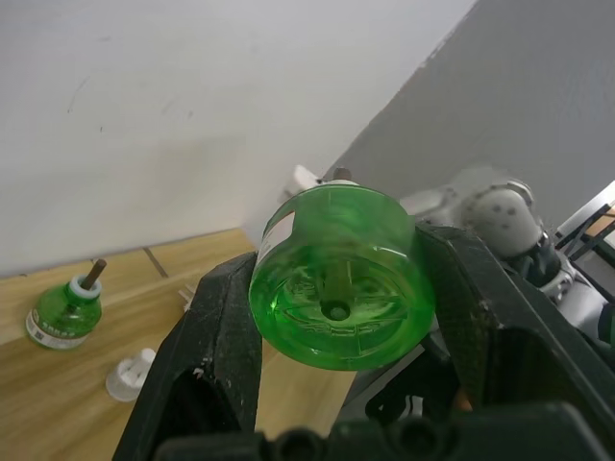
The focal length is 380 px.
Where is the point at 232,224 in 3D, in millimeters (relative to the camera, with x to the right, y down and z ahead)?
(-128, -11, 611)

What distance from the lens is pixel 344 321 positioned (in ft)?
0.300

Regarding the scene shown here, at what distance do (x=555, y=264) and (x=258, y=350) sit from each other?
0.304 metres

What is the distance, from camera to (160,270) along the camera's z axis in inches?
15.12

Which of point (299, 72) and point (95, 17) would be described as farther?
point (299, 72)

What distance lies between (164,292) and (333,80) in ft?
1.109

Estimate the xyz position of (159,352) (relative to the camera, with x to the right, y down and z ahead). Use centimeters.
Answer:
(-2.7, 2.1, 6.6)

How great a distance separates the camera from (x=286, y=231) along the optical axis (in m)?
0.091

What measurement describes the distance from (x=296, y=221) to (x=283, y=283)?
0.016 m

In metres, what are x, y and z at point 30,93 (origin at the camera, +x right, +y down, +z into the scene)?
(-0.162, -0.079, 0.213)

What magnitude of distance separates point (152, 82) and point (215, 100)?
0.079 metres

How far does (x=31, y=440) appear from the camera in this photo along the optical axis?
0.674ft

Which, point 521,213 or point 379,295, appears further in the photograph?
point 521,213

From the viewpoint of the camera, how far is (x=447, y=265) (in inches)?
3.10

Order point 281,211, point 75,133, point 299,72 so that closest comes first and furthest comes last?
point 281,211 < point 75,133 < point 299,72

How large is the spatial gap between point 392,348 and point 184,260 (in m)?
0.362

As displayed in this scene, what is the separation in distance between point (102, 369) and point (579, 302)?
0.386 meters

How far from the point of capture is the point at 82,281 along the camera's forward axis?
26.7 centimetres

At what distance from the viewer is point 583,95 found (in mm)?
633

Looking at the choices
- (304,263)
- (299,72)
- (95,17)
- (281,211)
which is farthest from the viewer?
(299,72)

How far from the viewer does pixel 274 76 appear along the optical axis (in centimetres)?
39.2

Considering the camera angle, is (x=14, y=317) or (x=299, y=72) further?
(x=299, y=72)

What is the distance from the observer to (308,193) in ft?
0.351
